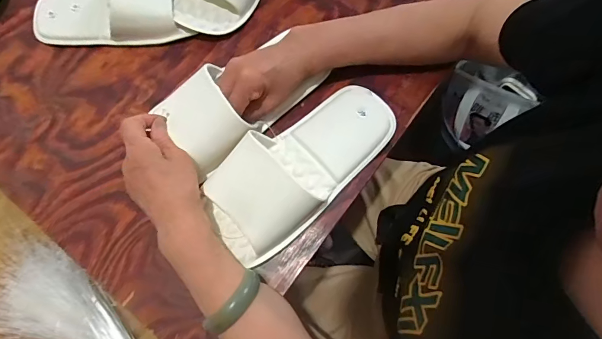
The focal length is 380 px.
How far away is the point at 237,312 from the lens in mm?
341

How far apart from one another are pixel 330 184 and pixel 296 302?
0.246 m

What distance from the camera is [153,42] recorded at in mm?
483

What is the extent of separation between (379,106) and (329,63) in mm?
75

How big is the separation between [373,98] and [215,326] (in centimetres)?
28.8

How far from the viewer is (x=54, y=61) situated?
1.613ft

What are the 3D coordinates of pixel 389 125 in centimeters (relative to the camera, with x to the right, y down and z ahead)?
(9.9, -4.9, 42.3)

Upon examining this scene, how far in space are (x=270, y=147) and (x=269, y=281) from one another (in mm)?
144

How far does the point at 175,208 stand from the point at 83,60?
283 mm

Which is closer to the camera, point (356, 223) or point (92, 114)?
point (92, 114)

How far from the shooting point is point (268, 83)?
0.387 metres

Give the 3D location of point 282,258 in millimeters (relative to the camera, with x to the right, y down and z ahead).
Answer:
(-19, 94, 401)

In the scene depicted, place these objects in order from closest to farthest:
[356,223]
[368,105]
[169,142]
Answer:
[169,142] → [368,105] → [356,223]

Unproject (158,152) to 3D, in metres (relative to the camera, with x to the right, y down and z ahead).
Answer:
(-0.137, -0.017, 0.363)

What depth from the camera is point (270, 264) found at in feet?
1.304

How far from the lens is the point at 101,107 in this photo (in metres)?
0.468

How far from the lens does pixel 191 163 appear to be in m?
0.378

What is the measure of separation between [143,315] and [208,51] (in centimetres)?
31.6

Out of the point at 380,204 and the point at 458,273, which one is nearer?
the point at 458,273

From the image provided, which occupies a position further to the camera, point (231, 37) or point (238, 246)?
point (231, 37)

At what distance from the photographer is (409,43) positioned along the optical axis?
41.4cm

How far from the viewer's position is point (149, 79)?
1.564 feet

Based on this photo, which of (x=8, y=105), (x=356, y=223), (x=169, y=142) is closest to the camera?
(x=169, y=142)
